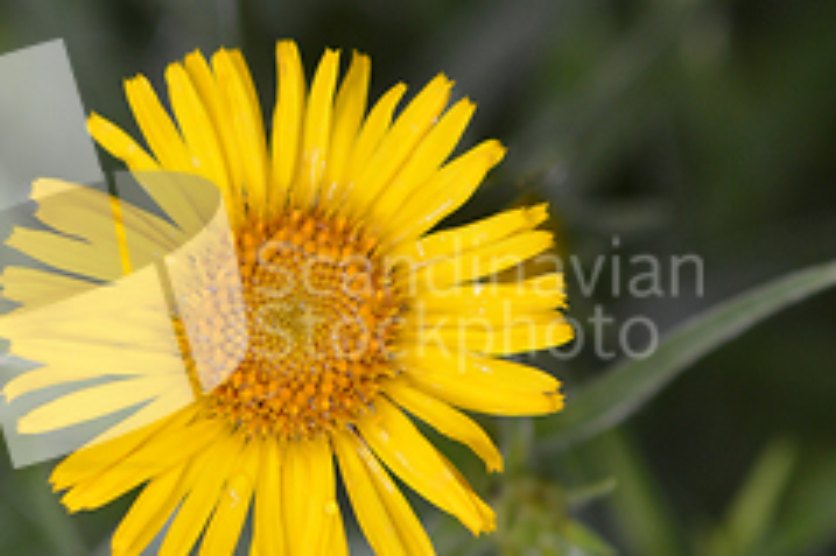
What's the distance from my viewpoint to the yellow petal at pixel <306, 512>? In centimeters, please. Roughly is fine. 11
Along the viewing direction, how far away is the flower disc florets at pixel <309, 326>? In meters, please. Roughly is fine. 0.11
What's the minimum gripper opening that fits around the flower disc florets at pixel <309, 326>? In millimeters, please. 13
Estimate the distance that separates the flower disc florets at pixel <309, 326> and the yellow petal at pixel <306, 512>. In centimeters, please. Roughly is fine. 1
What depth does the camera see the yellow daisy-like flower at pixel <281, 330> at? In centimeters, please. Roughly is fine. 11
